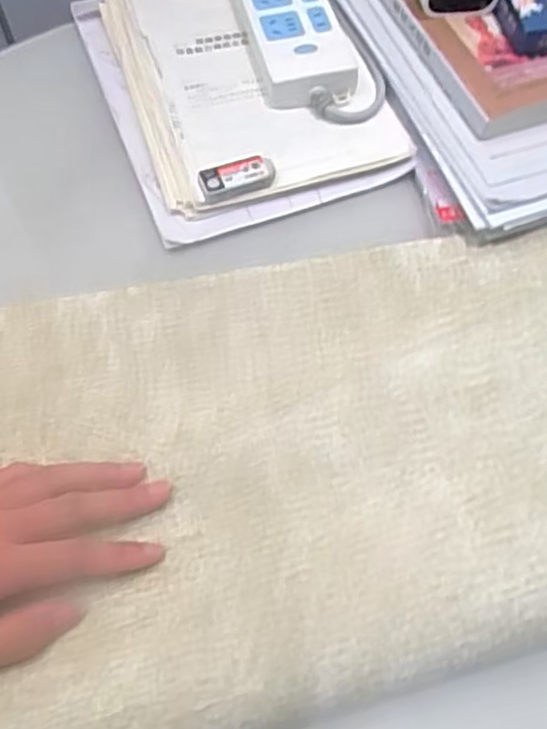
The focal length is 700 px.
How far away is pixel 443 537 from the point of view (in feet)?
1.25

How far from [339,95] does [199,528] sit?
1.203 ft

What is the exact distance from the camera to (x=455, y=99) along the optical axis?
1.773 feet

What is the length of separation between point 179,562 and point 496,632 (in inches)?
6.76

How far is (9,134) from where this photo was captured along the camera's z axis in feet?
1.99

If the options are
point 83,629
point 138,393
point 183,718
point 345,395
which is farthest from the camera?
point 138,393

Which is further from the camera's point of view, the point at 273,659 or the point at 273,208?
the point at 273,208

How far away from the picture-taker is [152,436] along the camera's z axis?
0.46 metres

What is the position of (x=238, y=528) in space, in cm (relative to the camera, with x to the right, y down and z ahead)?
(-2.0, 9.3, 40.5)

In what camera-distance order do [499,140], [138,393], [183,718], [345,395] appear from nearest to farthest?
[183,718]
[345,395]
[138,393]
[499,140]

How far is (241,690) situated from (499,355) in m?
0.23

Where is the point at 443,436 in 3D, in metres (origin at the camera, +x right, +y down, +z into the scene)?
(0.099, 0.041, 0.409)

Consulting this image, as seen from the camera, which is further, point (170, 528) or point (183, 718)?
point (170, 528)

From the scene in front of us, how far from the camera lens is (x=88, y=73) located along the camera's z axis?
609 millimetres

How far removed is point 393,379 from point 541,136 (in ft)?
0.84

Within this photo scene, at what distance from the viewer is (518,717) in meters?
0.39

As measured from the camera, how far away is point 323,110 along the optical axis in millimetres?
563

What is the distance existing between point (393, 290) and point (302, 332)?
0.07 m

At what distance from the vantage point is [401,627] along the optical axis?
357 mm

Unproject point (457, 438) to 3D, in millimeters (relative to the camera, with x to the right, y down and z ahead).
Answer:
(107, 42, 407)

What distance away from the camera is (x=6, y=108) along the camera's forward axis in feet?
2.01

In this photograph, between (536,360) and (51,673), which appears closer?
(51,673)
